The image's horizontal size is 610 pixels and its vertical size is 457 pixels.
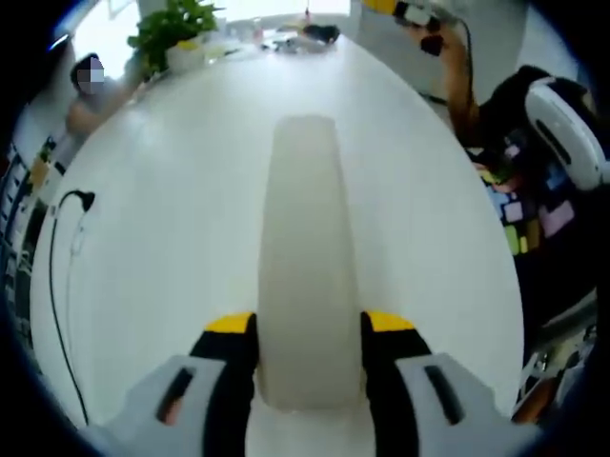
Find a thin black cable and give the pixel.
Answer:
(52, 286)

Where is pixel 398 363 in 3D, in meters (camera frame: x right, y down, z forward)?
(0.035, 0.055, 0.060)

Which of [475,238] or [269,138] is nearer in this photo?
[475,238]

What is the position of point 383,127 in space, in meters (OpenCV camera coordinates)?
(0.091, -0.126, 0.219)

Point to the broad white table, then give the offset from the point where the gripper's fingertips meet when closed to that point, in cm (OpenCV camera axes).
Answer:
(172, 237), offset (-12.3, -4.0, 2.3)

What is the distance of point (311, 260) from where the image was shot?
0.110m

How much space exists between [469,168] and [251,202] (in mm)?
267

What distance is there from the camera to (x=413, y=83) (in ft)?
5.697

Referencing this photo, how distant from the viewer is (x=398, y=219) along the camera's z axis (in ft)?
0.511

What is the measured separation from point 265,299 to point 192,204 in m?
0.123

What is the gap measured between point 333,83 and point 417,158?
218 mm

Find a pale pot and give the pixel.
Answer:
[186,58]

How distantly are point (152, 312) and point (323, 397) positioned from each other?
0.478 feet

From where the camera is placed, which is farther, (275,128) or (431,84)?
(431,84)

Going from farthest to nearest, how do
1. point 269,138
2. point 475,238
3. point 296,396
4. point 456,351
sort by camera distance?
1. point 269,138
2. point 475,238
3. point 456,351
4. point 296,396

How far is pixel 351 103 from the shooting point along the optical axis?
0.814 ft

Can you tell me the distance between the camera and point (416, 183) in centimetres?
17.6

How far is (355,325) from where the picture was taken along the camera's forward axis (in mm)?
97

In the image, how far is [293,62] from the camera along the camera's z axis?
0.365 m

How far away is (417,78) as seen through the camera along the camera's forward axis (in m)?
1.660
